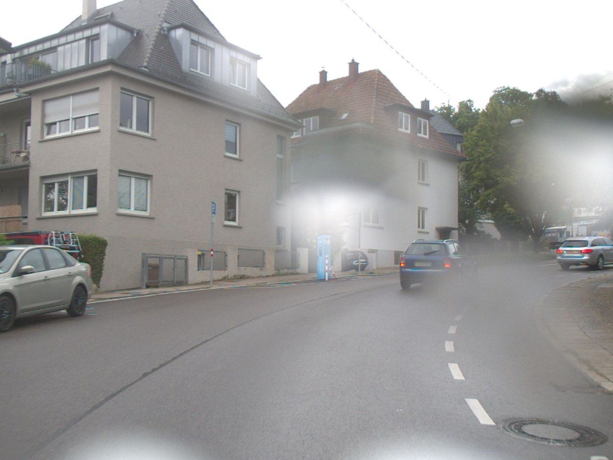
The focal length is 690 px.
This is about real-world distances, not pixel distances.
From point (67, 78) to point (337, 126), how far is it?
19479 mm

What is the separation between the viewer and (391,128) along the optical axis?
144 feet

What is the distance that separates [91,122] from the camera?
26520 millimetres

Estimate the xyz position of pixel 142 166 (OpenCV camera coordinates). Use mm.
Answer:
(-6414, -2388, 26773)

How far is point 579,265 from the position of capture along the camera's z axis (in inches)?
1365

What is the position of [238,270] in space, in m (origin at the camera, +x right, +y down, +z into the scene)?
(-2.98, 1.67, 30.07)

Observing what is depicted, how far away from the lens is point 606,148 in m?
12.8

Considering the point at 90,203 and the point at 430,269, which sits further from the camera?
the point at 90,203

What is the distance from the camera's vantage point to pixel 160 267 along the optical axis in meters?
25.7

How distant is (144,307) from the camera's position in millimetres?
16025

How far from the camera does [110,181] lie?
25438 millimetres

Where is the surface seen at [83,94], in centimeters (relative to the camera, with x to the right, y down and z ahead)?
(-875, -506, 2671)

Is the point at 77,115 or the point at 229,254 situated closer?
the point at 77,115

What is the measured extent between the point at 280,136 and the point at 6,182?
1333 centimetres

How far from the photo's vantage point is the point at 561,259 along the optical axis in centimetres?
3181

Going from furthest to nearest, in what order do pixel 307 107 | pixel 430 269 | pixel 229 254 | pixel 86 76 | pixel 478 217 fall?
pixel 478 217 → pixel 307 107 → pixel 229 254 → pixel 86 76 → pixel 430 269

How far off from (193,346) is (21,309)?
174 inches

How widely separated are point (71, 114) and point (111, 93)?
2457mm

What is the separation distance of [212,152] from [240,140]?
2.29 meters

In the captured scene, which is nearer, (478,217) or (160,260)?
(160,260)

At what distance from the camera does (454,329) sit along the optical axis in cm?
1212

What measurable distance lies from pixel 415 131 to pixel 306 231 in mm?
13015

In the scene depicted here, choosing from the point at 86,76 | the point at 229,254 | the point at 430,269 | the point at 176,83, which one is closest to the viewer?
the point at 430,269
